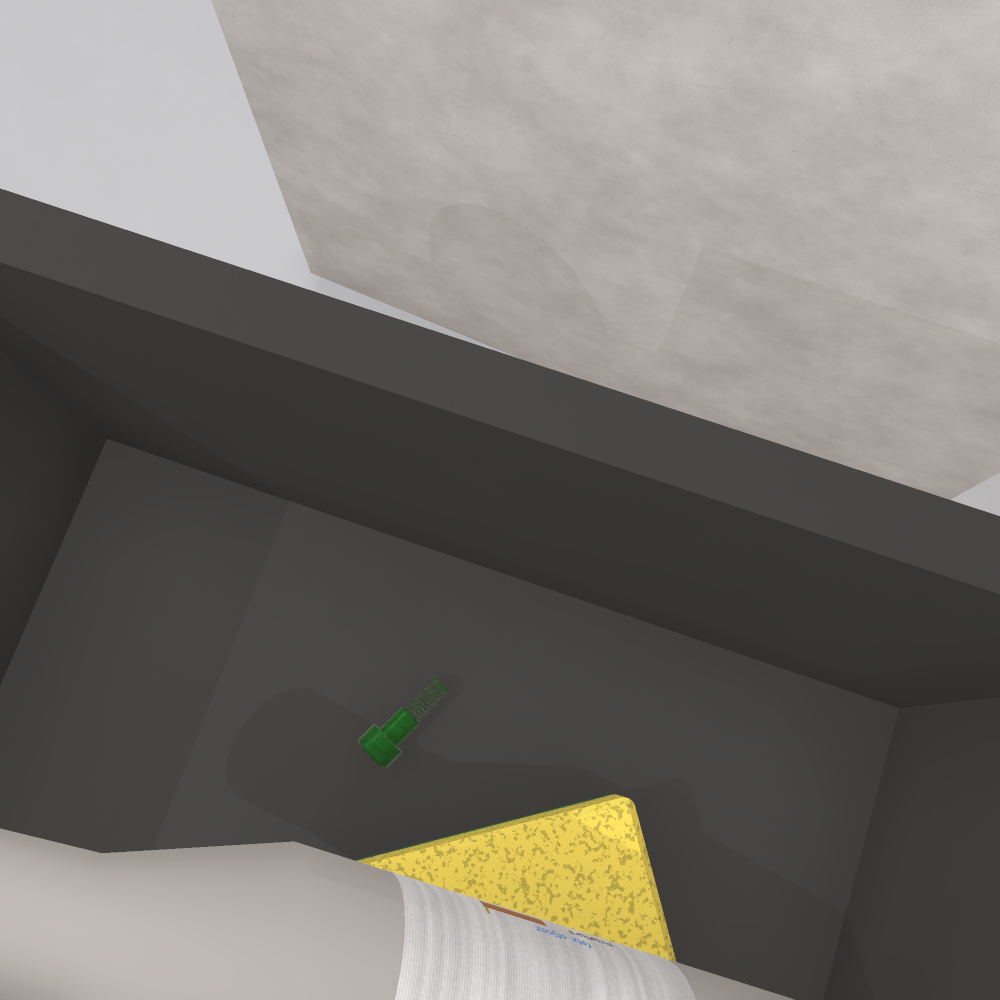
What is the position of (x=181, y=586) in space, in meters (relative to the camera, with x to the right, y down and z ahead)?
(-0.103, 0.028, 0.371)

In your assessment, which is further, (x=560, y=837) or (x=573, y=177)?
(x=573, y=177)

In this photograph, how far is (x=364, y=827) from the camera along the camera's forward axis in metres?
0.355

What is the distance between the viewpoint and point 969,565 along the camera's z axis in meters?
0.205

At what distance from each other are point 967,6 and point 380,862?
1.438ft

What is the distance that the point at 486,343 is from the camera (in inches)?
46.37

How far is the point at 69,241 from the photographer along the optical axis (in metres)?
0.217

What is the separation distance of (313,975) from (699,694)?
17.4 cm

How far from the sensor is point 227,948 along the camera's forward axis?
0.226m

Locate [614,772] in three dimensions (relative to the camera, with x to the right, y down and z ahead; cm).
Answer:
(3.6, 8.5, 36.0)

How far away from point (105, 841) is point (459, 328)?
34.09 inches

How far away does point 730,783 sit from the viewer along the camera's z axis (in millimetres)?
359

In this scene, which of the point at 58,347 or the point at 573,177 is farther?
the point at 573,177

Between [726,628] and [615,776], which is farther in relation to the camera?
[615,776]

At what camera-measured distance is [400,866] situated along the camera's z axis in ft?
1.052

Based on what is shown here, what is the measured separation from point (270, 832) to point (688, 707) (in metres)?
0.136

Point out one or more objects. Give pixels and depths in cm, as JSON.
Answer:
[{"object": "bolt", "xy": [400, 725], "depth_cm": 35.2}]

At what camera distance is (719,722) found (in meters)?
0.363
